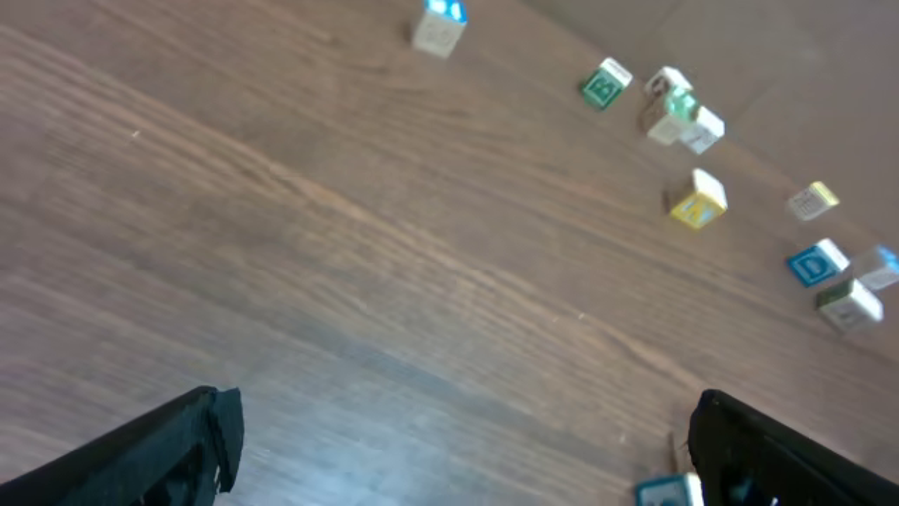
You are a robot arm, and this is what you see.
The straight-line distance between the gripper tips and the yellow-faced cube seen at (x=697, y=198) is 33.2 centimetres.
Relative to my fingers, the blue-edged cube seen at (x=822, y=260) is on my right.
Ignoring sideways offset, the blue-edged cube seen at (x=822, y=260) is ahead of the fingertips along the tool axis by 28.6 centimetres.
